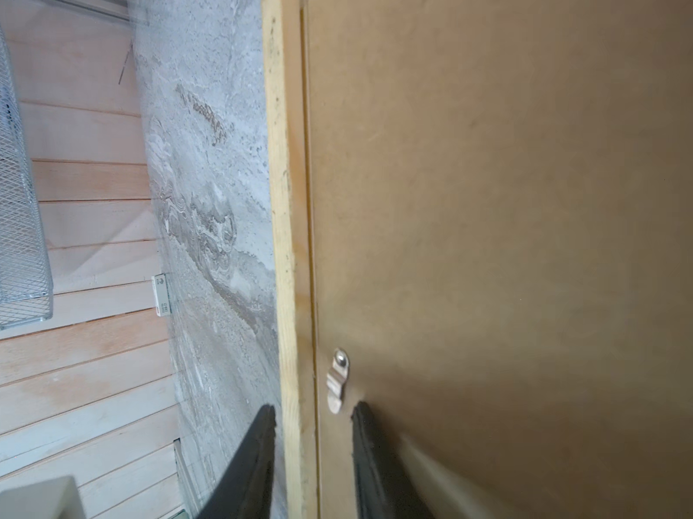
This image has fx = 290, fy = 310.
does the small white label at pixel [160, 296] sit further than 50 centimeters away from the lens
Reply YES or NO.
NO
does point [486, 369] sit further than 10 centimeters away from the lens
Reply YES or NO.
NO
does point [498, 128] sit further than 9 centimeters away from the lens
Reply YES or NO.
NO
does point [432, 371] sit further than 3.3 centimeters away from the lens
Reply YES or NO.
YES
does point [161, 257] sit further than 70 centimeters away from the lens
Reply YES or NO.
NO
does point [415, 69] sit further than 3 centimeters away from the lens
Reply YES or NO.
YES
